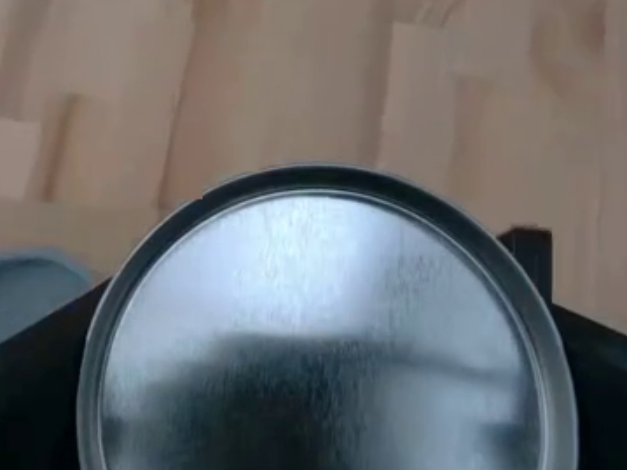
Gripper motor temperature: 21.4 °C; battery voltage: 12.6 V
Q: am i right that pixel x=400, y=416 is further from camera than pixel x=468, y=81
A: no
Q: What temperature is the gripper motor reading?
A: 21.4 °C
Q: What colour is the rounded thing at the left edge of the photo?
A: Greyish blue
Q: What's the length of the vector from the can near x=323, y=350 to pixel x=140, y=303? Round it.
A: 3 centimeters
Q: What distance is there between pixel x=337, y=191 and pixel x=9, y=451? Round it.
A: 6 centimeters
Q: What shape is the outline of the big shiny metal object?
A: Round
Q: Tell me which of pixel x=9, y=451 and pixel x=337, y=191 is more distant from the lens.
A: pixel x=337, y=191
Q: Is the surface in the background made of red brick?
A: No, it looks like wood
